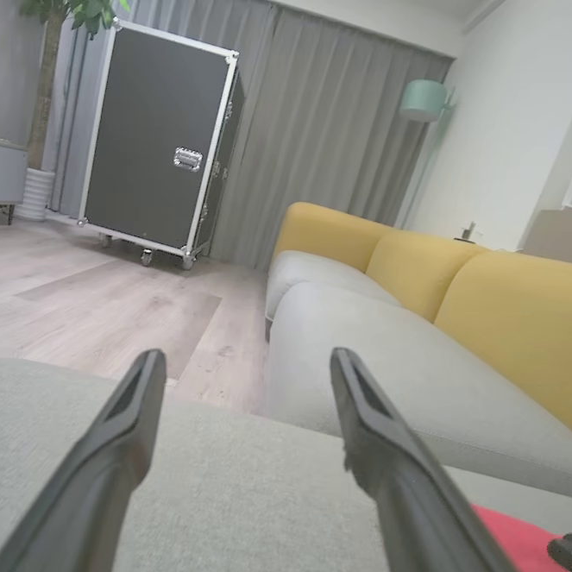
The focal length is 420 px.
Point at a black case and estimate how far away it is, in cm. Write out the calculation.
Position in the image: (158, 139)
Edges: (137, 244), (185, 38)
Apparent size = sqrt((185 - 137)**2 + (244 - 38)**2) = 212 px
Actual size ~ 117.8 cm
Distance = focal length * actual size / apparent size = 420 * 117.8 / 212 = 233.4 cm
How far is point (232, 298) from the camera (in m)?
2.523
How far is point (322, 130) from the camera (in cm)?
341.5
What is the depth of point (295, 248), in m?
2.832
